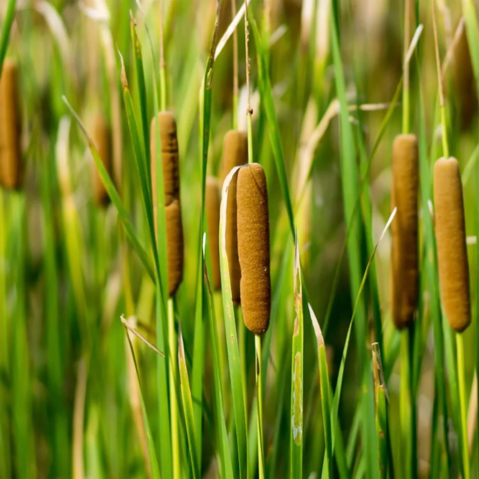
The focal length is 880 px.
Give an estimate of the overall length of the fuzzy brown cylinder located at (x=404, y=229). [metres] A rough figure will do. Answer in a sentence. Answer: The span of the fuzzy brown cylinder located at (x=404, y=229) along its longest direction is 0.16 m.
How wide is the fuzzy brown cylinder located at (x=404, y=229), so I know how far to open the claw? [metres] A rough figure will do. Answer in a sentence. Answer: A grasp on the fuzzy brown cylinder located at (x=404, y=229) requires a jaw opening of about 0.02 m.
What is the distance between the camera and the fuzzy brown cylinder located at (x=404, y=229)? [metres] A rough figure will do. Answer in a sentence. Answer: The z-distance from the camera to the fuzzy brown cylinder located at (x=404, y=229) is 0.74 m.
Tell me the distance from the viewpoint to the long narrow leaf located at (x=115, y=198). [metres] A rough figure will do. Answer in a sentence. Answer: The long narrow leaf located at (x=115, y=198) lies at roughly 0.72 m from the camera.
